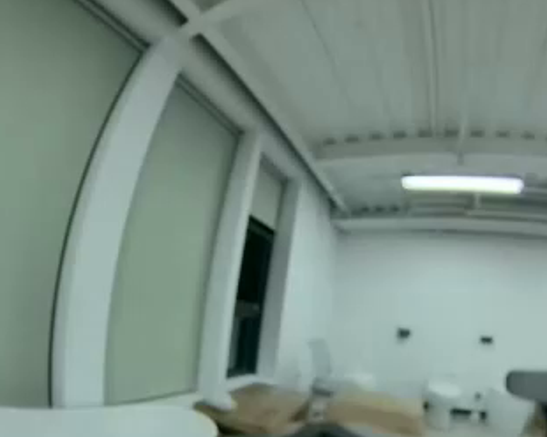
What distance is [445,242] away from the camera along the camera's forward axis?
10.362ft

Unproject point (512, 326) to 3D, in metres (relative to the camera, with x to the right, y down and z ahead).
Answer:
(2.962, 1.184, 2.302)

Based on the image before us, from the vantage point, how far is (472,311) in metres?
2.64

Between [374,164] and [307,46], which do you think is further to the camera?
[374,164]

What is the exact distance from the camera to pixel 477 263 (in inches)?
111.89

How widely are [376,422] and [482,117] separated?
2426mm

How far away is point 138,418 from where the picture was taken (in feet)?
3.37

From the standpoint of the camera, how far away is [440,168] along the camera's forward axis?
259.1 centimetres

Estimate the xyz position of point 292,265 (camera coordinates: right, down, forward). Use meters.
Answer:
(0.179, 0.459, 2.617)

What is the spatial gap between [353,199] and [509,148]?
214.0 centimetres

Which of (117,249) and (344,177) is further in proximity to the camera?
(344,177)

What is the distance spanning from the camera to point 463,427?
1.83m

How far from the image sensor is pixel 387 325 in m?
3.10

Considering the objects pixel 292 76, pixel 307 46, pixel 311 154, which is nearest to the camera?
pixel 307 46

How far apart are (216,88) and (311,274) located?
209.7 cm

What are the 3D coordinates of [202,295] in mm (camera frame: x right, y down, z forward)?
(-525, 532, 1852)

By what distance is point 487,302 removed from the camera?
8.479 feet

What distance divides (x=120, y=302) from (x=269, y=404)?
1043mm

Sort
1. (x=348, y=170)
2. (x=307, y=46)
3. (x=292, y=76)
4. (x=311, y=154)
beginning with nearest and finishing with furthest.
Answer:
(x=307, y=46)
(x=292, y=76)
(x=311, y=154)
(x=348, y=170)

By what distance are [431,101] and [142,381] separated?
9.258ft

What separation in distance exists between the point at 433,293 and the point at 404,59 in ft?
8.97

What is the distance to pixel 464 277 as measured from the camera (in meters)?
2.85

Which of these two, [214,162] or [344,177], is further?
[344,177]
